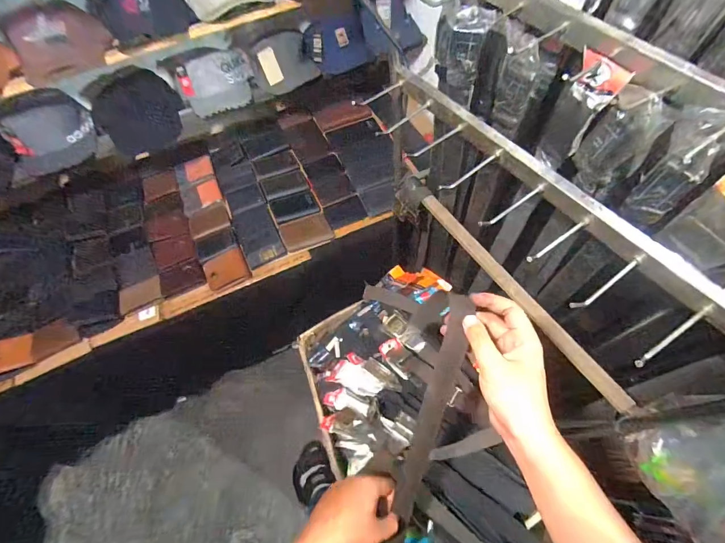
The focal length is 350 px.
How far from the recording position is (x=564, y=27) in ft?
1.43

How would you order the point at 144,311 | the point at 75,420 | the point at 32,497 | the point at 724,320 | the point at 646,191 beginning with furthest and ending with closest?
1. the point at 75,420
2. the point at 32,497
3. the point at 144,311
4. the point at 646,191
5. the point at 724,320

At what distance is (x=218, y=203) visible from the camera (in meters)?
1.09

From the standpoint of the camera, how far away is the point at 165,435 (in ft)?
4.67

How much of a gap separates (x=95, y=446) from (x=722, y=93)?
1967mm

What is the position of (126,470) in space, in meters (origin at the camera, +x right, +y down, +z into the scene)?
(-0.925, 0.778, 1.384)

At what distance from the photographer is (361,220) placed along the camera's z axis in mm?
1051

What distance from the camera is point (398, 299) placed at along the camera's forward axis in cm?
79.2

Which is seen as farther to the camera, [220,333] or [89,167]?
[220,333]

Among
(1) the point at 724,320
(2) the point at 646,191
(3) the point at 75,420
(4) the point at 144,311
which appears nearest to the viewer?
(1) the point at 724,320

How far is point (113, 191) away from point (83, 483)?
1.13 metres

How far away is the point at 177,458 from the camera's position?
1.38 metres

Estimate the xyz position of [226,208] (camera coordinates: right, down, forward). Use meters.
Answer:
(-0.416, -0.193, 1.086)

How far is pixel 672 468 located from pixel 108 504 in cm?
172.5

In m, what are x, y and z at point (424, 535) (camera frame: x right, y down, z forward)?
(0.109, 0.462, 0.617)

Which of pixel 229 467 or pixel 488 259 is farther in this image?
pixel 229 467

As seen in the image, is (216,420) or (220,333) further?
(220,333)

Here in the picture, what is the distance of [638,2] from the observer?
0.43m

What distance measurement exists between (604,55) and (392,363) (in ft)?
1.90

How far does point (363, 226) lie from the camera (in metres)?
1.06

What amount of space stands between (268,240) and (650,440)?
91.8 cm

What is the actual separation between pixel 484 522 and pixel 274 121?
1288 mm

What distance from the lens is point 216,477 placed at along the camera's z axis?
1.34m
